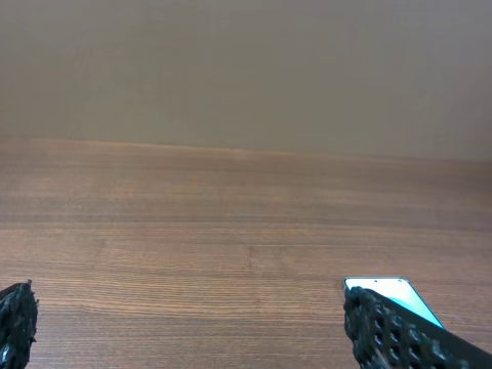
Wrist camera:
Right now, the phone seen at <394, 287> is 32.0 cm from the gripper tips.
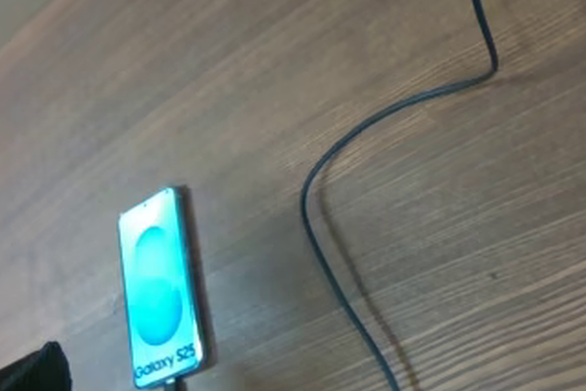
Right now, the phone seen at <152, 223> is 41.6 cm from the gripper tips.
